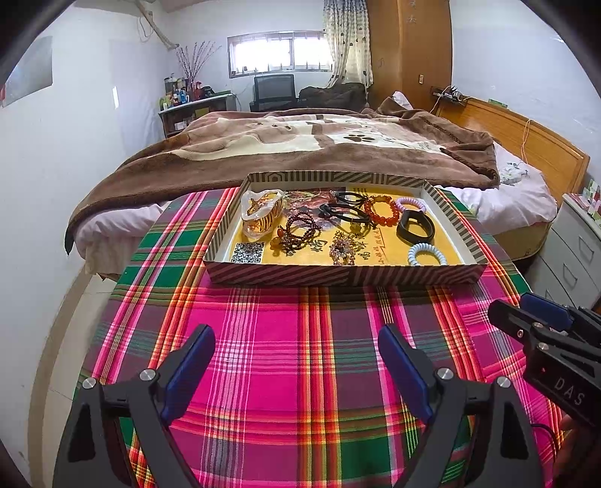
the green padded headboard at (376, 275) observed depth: no green padded headboard visible
the striped cardboard tray at (286, 275) camera range: 0.226m
range to the brown blanket at (300, 149): 0.711m
